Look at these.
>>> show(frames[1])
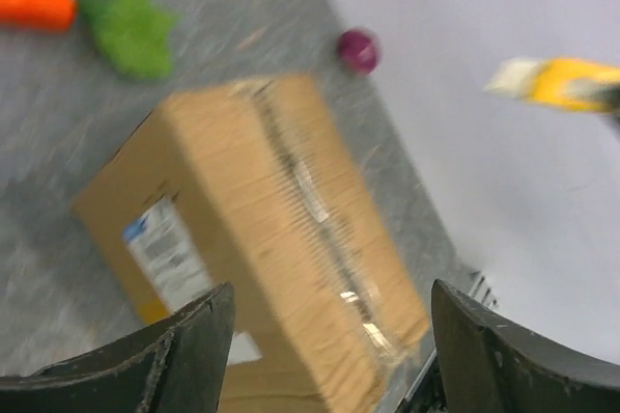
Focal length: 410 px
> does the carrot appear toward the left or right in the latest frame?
left
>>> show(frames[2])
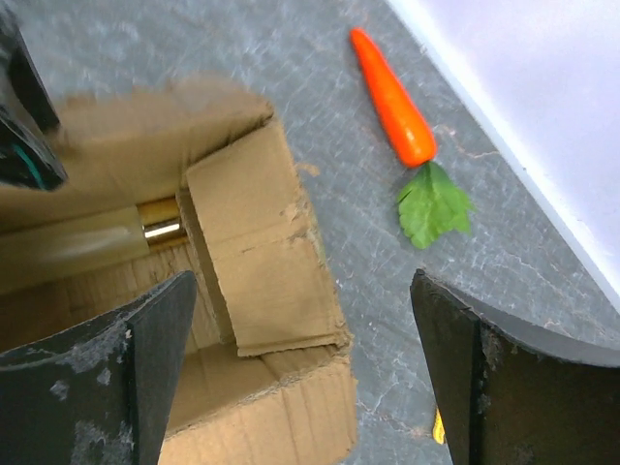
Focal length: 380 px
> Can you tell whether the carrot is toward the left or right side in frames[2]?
right
